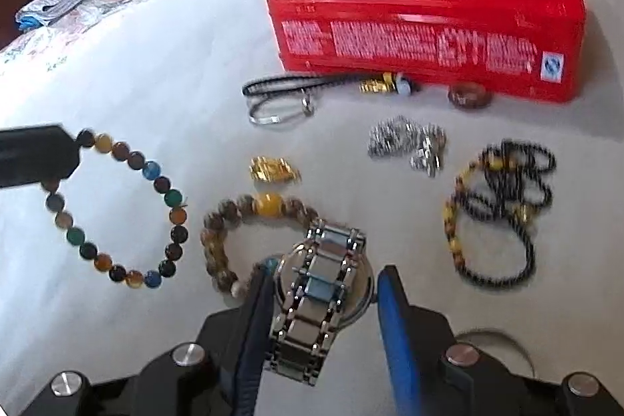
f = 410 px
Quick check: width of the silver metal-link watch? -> 0.024 meters
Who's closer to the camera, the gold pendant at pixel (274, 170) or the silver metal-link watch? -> the silver metal-link watch
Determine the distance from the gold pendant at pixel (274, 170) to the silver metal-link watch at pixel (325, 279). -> 0.147 meters
